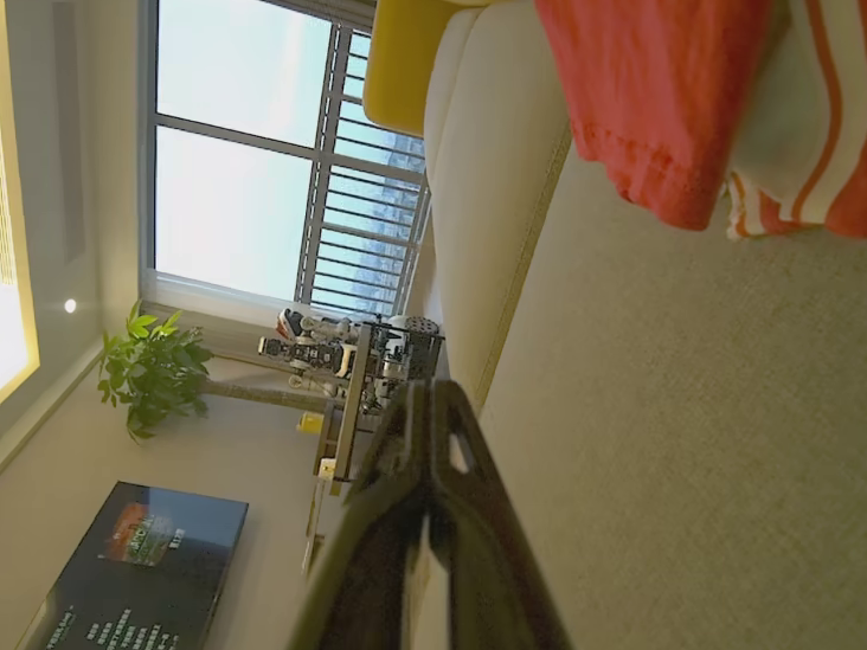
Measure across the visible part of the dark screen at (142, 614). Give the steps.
True size ≈ 73.2 cm
Opposite edges: (53, 585), (206, 636)
Size in pixels = √((206 − 53)² + (636 − 585)²) = 161 px
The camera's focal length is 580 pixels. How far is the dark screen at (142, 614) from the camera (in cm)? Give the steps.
Distance = focal length × true size ÷ size in pixels = 580 × 73.2 ÷ 161 = 263.7 cm
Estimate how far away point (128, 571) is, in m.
2.714
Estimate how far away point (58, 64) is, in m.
3.233
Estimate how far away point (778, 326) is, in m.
0.174
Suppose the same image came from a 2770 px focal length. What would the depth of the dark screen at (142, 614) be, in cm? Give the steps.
Distance = focal length × true size ÷ size in pixels = 2770 × 73.2 ÷ 161 = 1259.4 cm
